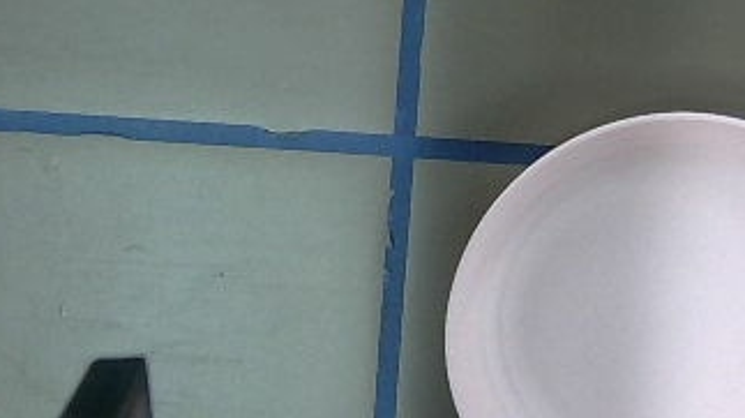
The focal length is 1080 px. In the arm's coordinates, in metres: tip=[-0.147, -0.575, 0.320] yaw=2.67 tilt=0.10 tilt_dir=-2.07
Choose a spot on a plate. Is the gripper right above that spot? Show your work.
Plate: pixel (649, 280)
Spot straight below the gripper: (436, 127)
Gap right in the picture: about 0.095 m
Gap up in the picture: about -0.069 m
Picture right, in the arm's axes = (cos(yaw), sin(yaw)) = (cos(2.67), sin(2.67)) = (-0.891, 0.454)
Picture up, in the arm's axes = (-sin(yaw), cos(yaw)) = (-0.454, -0.891)
Move = gap right * picture right + gap up * picture up = 0.095 * (-0.891, 0.454) + (-0.069) * (-0.454, -0.891) = (-0.053, 0.105) m
Goal = tip + move = (-0.147, -0.575) + (-0.053, 0.105) = (-0.200, -0.470) m
Distance to move = sqrt((-0.053)^2 + 0.105^2) = 0.118 m
Lined up (within 0.02 m)? 0.118 >= 0.02, so no
